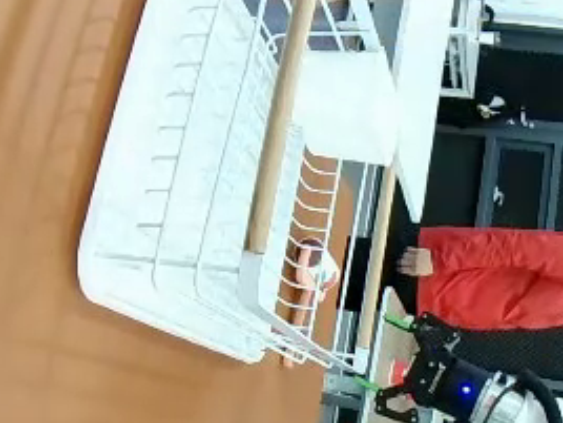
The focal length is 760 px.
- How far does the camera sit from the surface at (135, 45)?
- 22.3 inches
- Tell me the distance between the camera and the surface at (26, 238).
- 18.4 inches
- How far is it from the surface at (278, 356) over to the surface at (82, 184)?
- 21.1 inches
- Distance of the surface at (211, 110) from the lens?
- 28.1 inches
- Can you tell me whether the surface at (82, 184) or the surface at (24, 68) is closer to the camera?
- the surface at (24, 68)
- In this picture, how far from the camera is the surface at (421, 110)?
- 64.1 inches
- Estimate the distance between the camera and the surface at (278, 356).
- 39.3 inches
